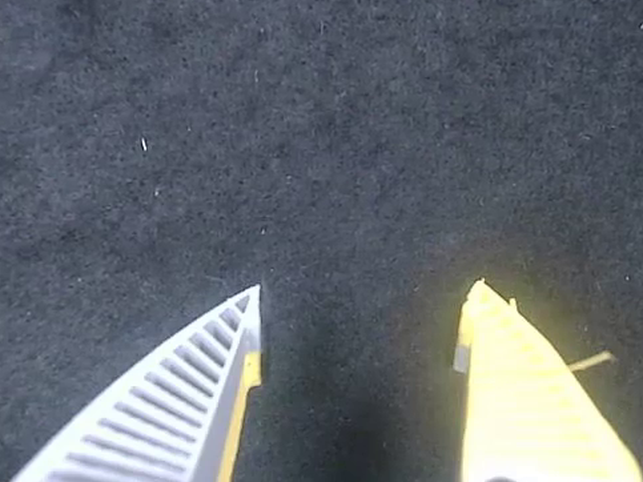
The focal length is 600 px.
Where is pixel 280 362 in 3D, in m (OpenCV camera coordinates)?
(-0.011, 0.032, 0.159)

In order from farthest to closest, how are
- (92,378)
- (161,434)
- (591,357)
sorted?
(591,357) > (92,378) > (161,434)

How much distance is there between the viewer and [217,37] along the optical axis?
16.1 cm

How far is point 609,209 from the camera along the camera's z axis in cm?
17.7

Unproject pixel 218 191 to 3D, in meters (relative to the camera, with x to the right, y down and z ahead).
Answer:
(-0.027, -0.013, 0.159)

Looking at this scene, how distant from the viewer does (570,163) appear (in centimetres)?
17.5

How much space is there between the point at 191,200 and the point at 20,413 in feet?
0.214

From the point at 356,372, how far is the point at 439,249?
4.1 centimetres

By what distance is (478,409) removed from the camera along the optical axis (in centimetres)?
9.5

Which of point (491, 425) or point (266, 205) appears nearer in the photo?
point (491, 425)

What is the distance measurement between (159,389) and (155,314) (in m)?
0.061

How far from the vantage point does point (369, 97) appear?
0.167 metres

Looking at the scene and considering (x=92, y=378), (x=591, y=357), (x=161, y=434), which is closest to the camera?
(x=161, y=434)

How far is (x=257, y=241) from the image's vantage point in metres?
0.160

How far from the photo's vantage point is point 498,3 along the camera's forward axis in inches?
6.86

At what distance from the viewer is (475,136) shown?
0.562 ft

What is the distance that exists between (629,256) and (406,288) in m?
0.068

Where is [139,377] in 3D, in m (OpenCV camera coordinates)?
(-0.029, 0.022, 0.098)

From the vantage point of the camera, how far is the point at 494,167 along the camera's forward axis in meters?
0.172

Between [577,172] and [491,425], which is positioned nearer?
[491,425]

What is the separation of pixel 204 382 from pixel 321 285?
6.8 cm

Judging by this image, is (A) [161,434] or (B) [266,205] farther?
(B) [266,205]

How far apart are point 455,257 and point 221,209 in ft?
0.216
